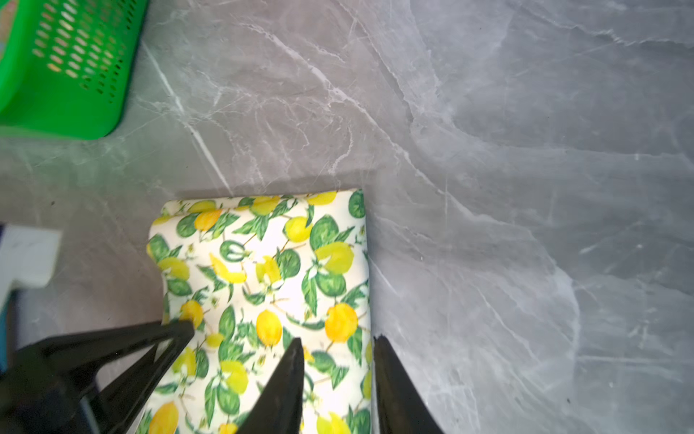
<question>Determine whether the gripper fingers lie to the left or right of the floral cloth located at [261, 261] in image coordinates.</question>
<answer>right</answer>
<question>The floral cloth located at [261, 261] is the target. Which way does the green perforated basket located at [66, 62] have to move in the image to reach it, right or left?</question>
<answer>right</answer>
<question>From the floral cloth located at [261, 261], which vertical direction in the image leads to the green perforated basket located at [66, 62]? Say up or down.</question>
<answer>up</answer>
